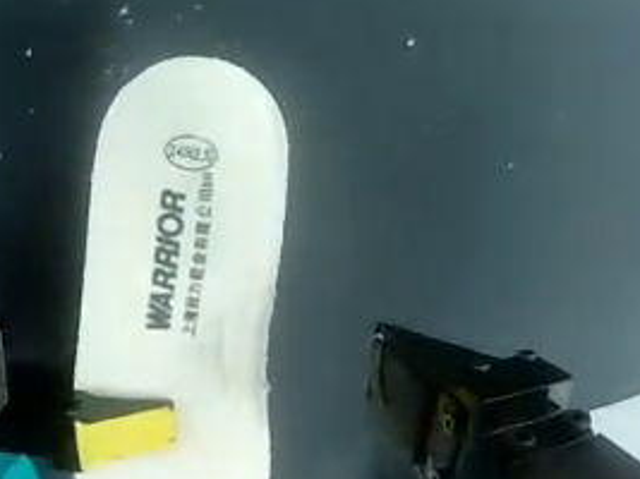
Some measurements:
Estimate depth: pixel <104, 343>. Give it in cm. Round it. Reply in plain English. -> The camera depth at pixel <104, 343> is 17 cm.
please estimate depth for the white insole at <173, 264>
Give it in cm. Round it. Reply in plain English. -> The white insole at <173, 264> lies at roughly 17 cm from the camera.
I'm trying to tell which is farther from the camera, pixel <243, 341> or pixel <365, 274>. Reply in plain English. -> Seen from the camera, of pixel <243, 341> and pixel <365, 274> the further one is pixel <365, 274>.
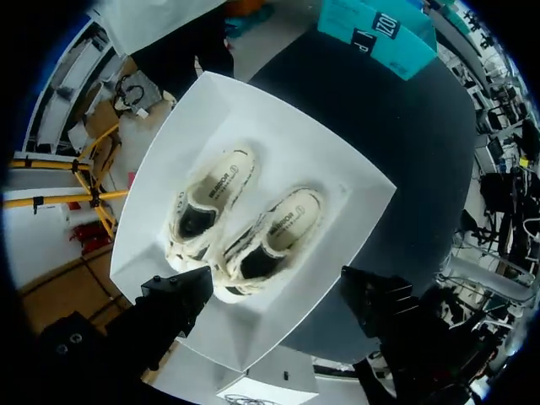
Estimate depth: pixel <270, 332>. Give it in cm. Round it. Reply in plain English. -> The camera depth at pixel <270, 332> is 24 cm.
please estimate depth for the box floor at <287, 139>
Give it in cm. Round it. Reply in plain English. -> The box floor at <287, 139> lies at roughly 29 cm from the camera.
